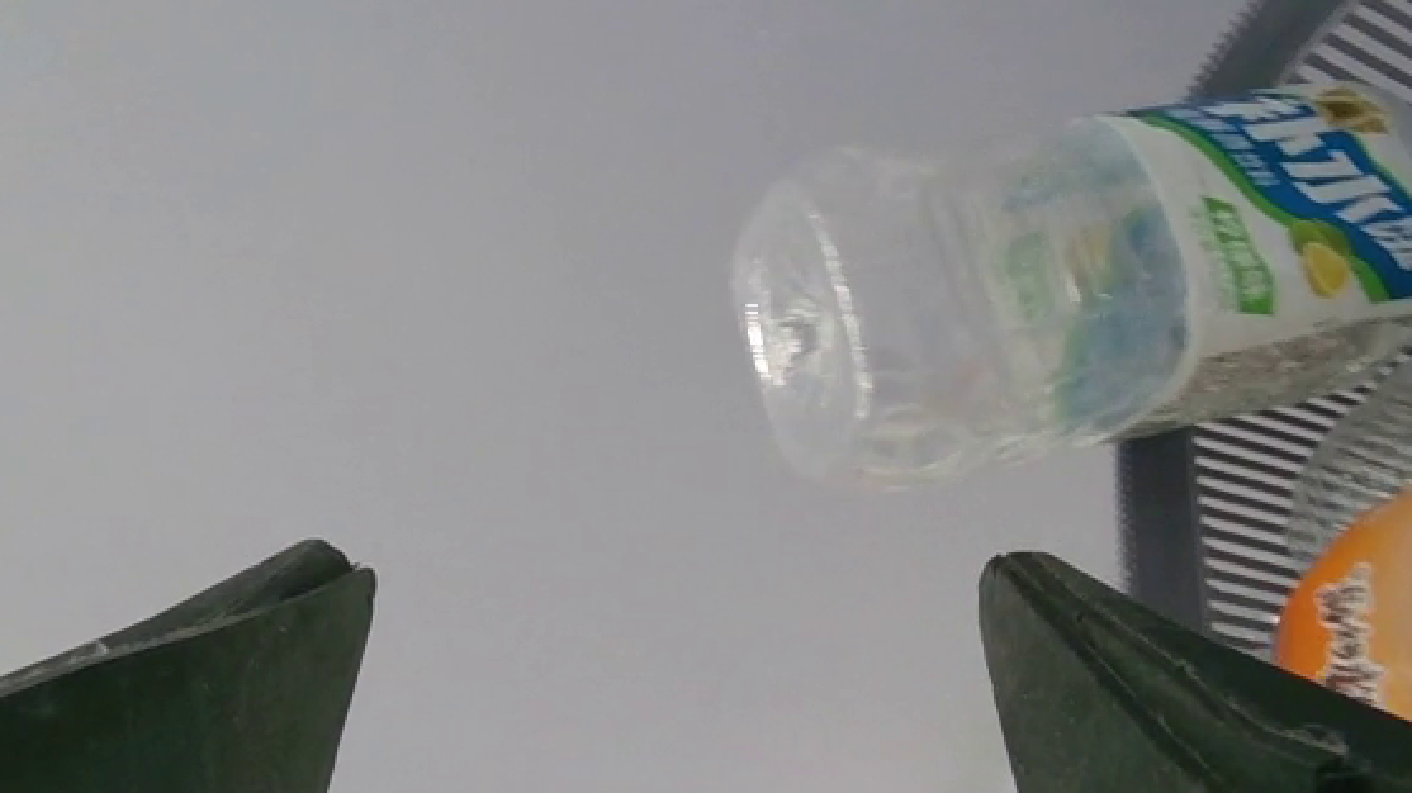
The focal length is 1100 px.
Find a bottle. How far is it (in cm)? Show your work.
Pixel: (1134, 277)
Edges: (1091, 118), (1143, 431)
Size in pixels = √((1143 − 1091)² + (431 − 118)²) = 317 px
Real size ≈ 6.2 cm
Distance = focal length × real size ÷ size in pixels = 1100 × 6.2 ÷ 317 = 21.5 cm
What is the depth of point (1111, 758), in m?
0.106
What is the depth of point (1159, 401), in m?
0.215
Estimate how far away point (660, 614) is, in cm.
55.7
